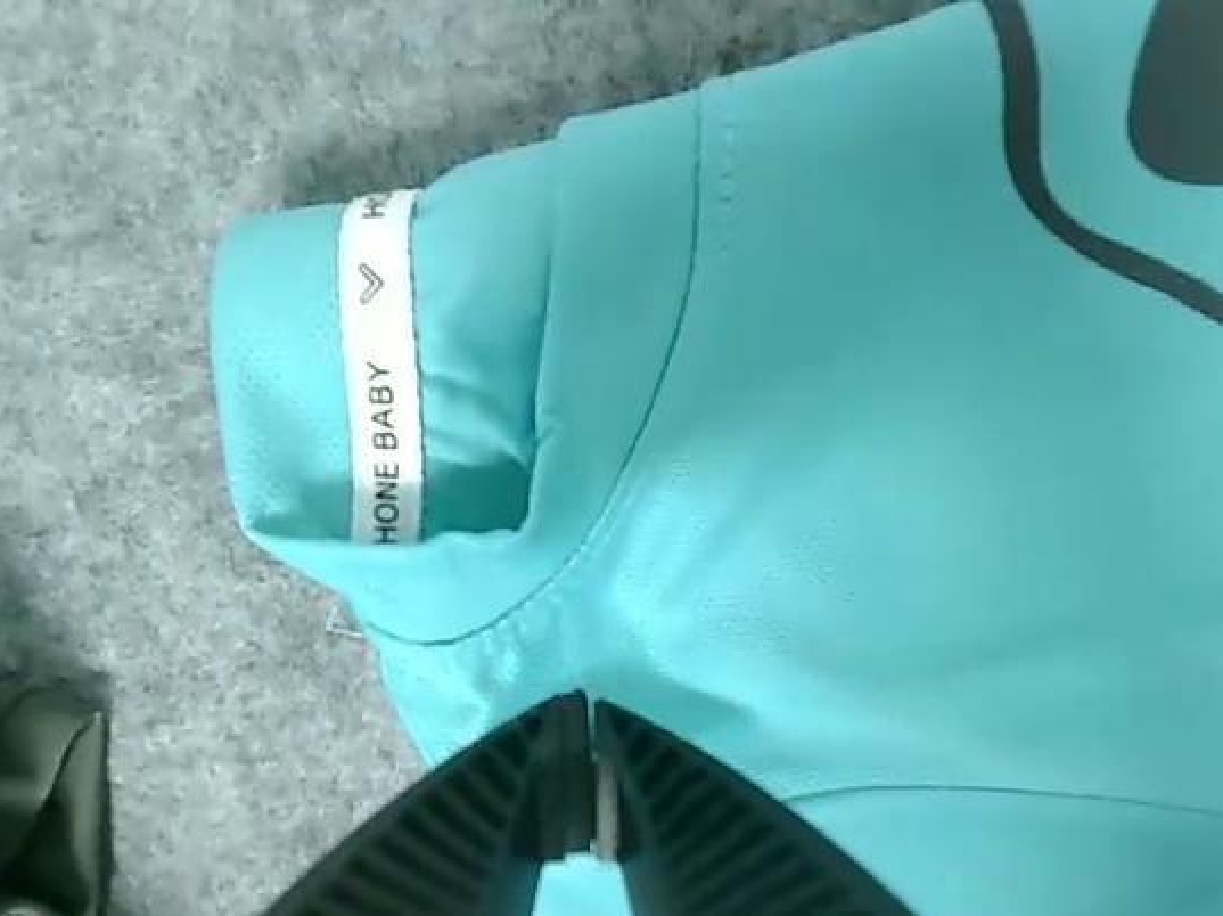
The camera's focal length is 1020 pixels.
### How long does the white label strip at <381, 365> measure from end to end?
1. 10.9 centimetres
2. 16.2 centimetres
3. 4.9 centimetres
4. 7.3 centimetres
3

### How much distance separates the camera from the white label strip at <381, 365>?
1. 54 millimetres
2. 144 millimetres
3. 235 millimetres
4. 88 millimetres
2

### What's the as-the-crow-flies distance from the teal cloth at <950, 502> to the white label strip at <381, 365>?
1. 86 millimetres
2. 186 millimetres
1

